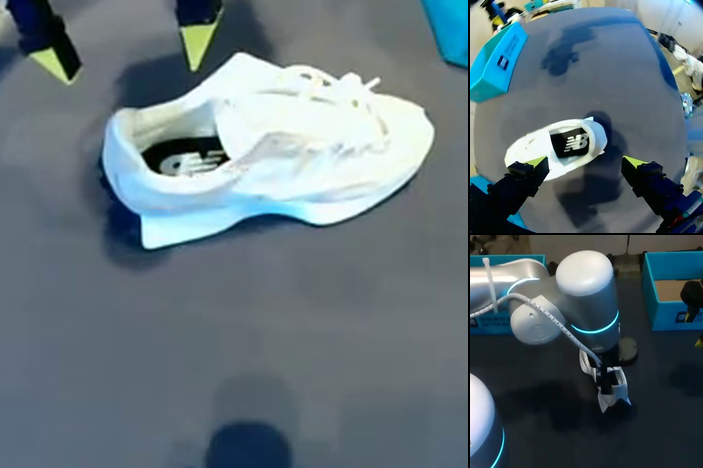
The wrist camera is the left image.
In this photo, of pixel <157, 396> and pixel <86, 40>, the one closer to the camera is pixel <157, 396>.
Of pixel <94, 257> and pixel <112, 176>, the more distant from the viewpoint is pixel <94, 257>.
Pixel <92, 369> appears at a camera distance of 0.324 m.
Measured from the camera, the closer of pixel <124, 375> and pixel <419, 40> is pixel <124, 375>.
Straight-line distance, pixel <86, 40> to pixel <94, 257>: 0.326 m.
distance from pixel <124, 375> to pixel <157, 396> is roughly 0.034 m
